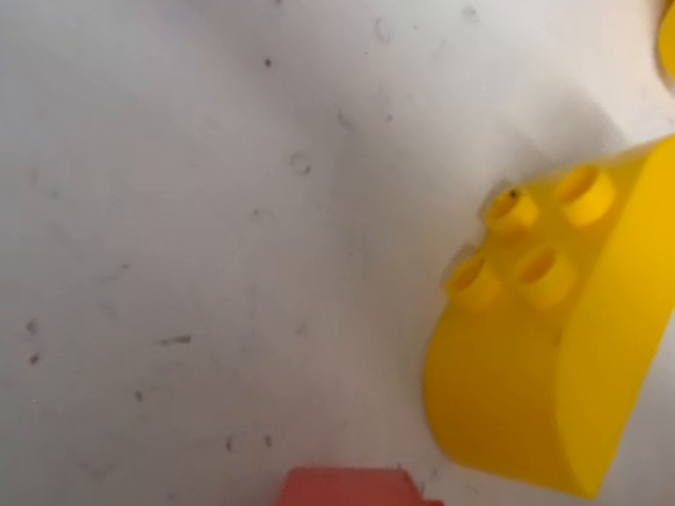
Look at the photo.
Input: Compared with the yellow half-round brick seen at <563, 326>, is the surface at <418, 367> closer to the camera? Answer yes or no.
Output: no
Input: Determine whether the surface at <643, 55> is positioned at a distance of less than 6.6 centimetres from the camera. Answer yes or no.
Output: no
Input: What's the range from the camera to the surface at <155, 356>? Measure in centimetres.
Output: approximately 8.7 centimetres
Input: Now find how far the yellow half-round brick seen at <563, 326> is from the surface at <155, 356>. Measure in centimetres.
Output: approximately 5.9 centimetres
